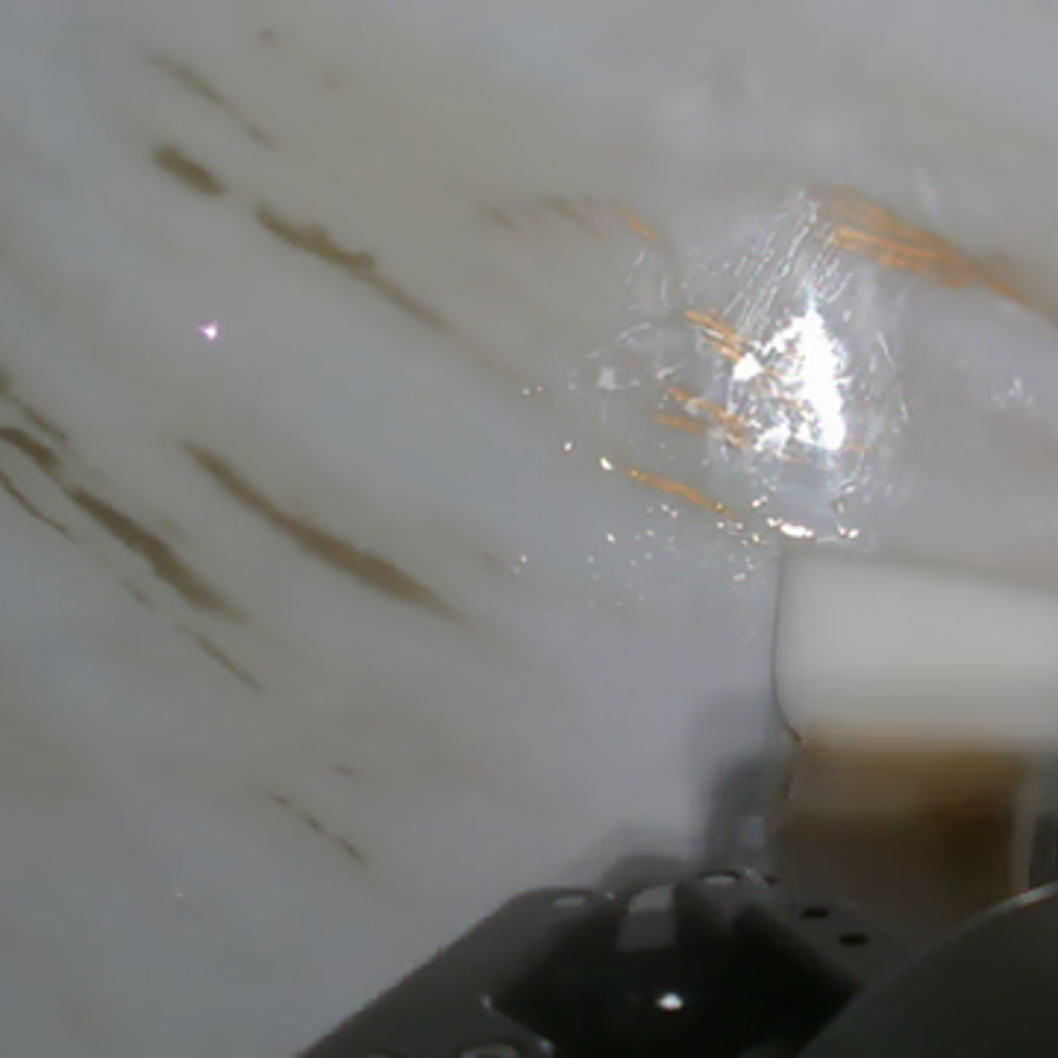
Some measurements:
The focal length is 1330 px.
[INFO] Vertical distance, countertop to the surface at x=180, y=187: 0 inches
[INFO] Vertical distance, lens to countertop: 12 inches
